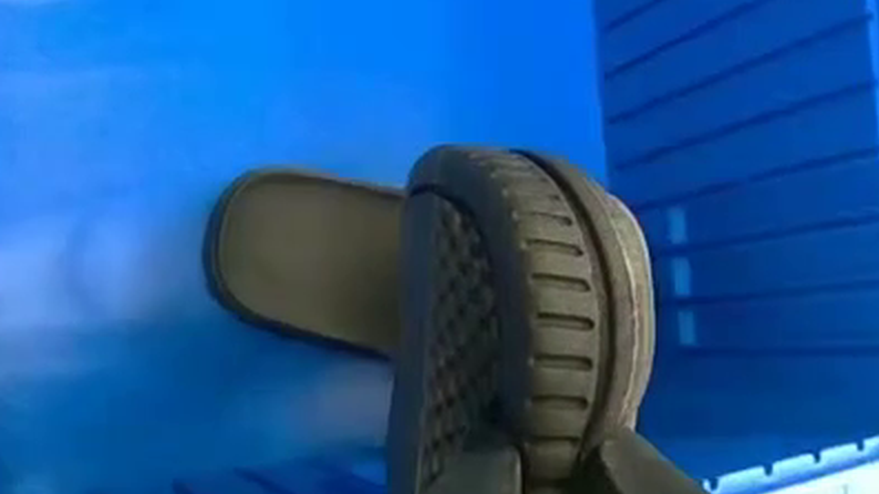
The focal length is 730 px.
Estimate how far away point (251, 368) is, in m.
0.364
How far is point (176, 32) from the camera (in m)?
0.355
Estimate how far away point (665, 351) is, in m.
0.459
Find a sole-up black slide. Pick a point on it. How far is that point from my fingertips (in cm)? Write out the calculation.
Where the fingertips would meet: at (567, 447), depth: about 10.9 cm
Sole-up black slide: at (304, 227), depth: about 35.8 cm
Forward = object depth - fingertip depth = 35.8 - 10.9 = 24.9 cm
Right of the fingertips: about -10.6 cm
Down from the fingertips: about -6.6 cm
Straight-line distance = sqrt(forward^2 + right^2 + down^2) = sqrt(24.9^2 + (-10.6)^2 + (-6.6)^2) = 27.9 cm
